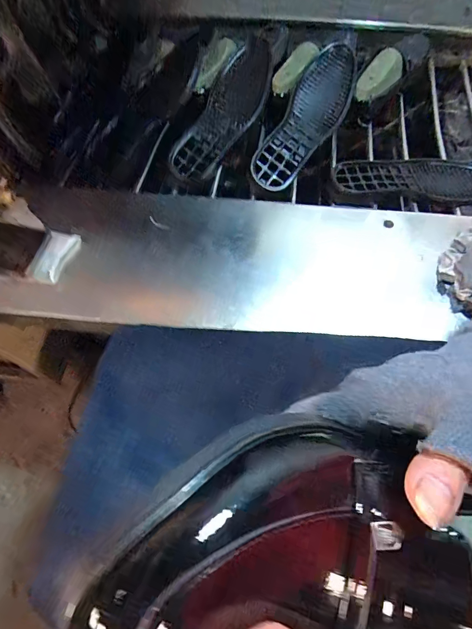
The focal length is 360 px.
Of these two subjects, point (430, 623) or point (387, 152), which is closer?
point (430, 623)

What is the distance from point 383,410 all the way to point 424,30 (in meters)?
0.794

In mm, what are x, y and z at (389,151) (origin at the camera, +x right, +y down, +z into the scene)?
(386, -411, 908)

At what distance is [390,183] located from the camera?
57.6 cm

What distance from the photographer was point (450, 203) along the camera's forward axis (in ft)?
1.859

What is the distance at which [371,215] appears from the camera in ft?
1.725

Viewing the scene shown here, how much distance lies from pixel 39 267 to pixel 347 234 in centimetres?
43.3

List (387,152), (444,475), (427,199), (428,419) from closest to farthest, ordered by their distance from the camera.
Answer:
1. (444,475)
2. (428,419)
3. (427,199)
4. (387,152)

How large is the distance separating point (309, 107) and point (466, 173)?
28.4 cm

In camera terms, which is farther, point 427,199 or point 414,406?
point 427,199

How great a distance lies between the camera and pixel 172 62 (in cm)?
62.0

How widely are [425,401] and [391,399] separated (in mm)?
17

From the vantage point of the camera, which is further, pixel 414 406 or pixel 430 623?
pixel 414 406

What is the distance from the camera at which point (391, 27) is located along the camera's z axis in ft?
2.389

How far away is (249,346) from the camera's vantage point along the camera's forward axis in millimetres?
445

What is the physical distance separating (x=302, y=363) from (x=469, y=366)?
23.9 centimetres

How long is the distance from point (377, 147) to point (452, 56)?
21.4 cm

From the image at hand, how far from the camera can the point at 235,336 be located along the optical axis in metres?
0.445

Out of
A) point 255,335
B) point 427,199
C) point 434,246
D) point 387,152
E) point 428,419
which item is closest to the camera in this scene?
point 428,419

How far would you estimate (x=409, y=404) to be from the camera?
0.205m

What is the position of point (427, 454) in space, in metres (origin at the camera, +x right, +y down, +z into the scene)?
(0.091, 0.067, 0.171)

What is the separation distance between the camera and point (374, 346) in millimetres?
430

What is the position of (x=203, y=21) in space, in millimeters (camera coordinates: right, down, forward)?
(-61, -560, 689)
